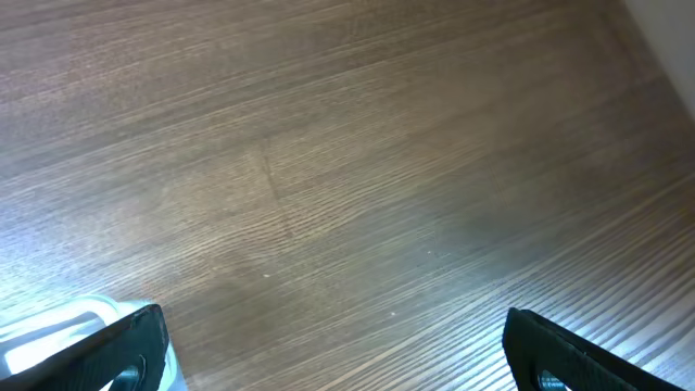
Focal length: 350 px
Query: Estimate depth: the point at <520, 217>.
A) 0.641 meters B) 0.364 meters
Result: B
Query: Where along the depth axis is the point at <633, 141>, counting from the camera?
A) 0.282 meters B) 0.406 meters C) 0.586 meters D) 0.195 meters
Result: B
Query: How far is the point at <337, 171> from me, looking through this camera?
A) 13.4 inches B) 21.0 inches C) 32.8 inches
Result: A
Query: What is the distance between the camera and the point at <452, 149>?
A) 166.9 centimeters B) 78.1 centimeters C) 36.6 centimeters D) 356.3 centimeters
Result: C
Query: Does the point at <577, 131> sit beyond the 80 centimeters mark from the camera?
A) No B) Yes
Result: A
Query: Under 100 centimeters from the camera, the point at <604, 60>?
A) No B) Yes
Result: B
